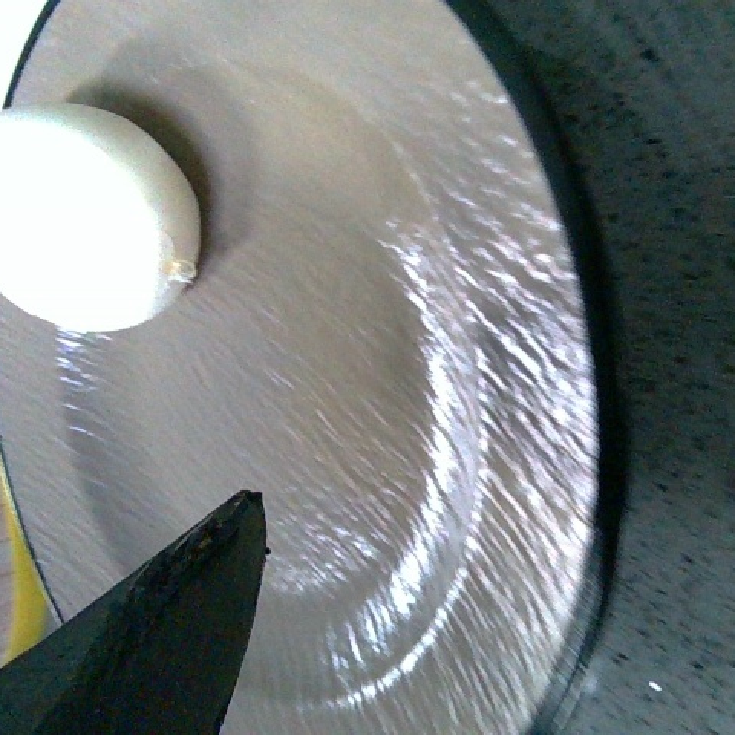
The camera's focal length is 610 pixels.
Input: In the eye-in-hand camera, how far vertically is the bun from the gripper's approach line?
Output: 3.0 centimeters up relative to the gripper axis.
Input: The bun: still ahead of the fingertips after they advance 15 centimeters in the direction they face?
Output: No.
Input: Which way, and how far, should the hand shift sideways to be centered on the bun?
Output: 9.9 centimeters to the left to line up with the bun.
